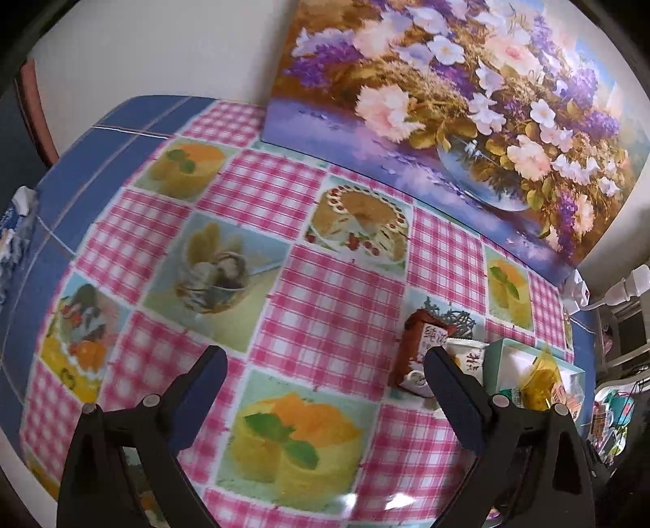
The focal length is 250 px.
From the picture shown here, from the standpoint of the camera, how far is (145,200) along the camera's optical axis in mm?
237

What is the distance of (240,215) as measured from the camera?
0.829 ft

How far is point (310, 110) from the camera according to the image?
0.268 meters

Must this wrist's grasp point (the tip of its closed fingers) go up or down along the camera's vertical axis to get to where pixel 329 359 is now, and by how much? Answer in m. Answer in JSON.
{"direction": "down", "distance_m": 0.035}

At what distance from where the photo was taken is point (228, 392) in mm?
180

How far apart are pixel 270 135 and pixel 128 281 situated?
10.31 inches

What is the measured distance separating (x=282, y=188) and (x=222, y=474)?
303mm

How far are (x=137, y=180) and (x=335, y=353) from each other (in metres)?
0.330

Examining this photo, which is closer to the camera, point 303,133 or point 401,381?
point 401,381

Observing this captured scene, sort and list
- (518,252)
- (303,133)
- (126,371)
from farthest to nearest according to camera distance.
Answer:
(518,252)
(303,133)
(126,371)

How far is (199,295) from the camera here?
0.686 feet

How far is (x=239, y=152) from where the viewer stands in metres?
0.296

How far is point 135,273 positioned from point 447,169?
1.274ft

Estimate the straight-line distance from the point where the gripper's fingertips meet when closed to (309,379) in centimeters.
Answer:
8.6

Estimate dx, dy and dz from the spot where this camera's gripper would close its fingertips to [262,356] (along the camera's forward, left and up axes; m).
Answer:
(0.069, 0.052, -0.031)

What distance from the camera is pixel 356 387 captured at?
0.667ft

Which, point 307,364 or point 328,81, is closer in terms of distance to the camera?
point 307,364

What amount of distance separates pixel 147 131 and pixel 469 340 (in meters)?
0.564

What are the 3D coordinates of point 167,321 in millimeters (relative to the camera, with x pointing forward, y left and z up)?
(192, 142, -38)

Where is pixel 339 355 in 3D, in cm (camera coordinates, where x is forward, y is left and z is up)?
(21.3, -1.4, -6.8)

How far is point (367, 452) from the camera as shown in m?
0.178

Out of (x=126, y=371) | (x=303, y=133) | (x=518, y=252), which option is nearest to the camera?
(x=126, y=371)

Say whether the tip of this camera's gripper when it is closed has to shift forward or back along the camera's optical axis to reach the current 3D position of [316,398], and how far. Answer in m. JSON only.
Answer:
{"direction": "forward", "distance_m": 0.062}

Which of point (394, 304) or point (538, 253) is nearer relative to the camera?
point (394, 304)

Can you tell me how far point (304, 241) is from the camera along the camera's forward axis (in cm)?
25.4

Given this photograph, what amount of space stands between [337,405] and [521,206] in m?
0.360

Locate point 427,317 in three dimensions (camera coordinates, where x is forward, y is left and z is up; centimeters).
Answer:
(21.9, -9.7, -3.6)
